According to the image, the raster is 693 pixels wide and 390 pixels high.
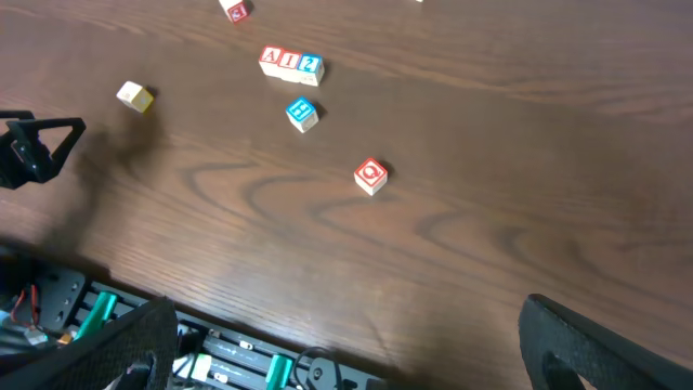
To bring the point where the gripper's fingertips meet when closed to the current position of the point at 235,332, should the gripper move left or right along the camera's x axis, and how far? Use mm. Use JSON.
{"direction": "left", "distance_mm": 124}

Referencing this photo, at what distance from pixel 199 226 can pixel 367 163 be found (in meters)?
0.24

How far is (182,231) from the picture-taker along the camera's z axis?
469 millimetres

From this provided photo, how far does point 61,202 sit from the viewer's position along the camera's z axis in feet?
1.66

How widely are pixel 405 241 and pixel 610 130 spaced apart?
11.76 inches

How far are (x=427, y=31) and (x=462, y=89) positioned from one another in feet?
0.37

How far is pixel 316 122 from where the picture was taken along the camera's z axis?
0.50m

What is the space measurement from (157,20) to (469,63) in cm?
52.6

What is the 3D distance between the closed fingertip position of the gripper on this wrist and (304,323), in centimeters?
34.2

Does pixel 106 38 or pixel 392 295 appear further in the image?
pixel 106 38

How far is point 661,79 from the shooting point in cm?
45.9

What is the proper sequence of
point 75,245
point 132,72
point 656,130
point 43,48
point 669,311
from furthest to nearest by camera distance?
point 43,48
point 132,72
point 75,245
point 656,130
point 669,311

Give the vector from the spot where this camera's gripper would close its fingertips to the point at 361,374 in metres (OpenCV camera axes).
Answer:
(0.019, 0.154, 0.271)

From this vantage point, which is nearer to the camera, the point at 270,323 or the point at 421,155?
the point at 270,323

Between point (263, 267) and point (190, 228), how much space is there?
0.12 metres

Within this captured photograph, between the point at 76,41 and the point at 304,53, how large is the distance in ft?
1.37

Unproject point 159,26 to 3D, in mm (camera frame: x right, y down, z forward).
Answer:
(-315, -286, 598)

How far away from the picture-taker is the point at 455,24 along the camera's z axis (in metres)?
0.53

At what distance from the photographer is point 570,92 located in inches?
18.41

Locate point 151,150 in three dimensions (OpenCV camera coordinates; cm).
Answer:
(-28.4, -6.4, 51.7)

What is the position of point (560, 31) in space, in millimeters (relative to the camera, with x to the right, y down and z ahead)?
(313, -233, 501)

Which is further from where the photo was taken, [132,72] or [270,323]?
[132,72]

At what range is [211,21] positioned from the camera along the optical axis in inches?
23.16

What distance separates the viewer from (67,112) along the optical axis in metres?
0.56

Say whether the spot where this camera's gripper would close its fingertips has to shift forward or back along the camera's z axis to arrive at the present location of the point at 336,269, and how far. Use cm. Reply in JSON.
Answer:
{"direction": "forward", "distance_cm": 33.4}

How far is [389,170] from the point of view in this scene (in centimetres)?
46.3

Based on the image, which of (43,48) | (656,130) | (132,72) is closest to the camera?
(656,130)
